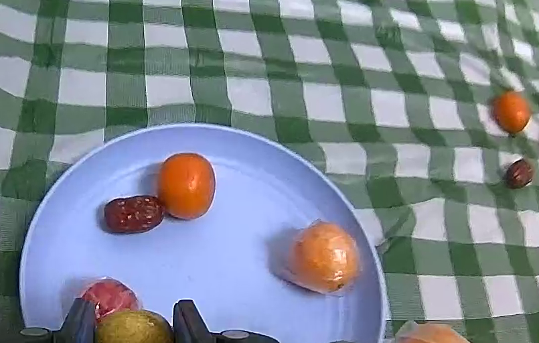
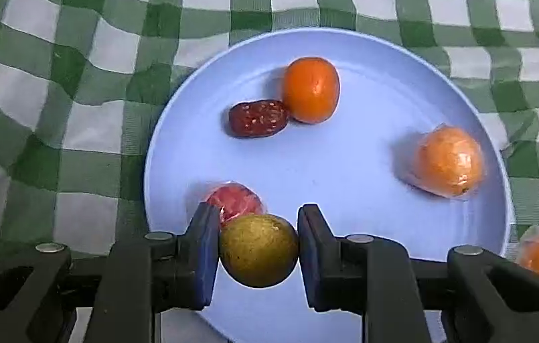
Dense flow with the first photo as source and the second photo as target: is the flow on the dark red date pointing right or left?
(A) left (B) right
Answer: (B) right
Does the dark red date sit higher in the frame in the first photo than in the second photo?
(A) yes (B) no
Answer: (B) no
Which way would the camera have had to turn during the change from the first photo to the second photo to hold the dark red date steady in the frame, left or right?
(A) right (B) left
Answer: (A) right
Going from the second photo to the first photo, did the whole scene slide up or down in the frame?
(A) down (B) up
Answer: (A) down
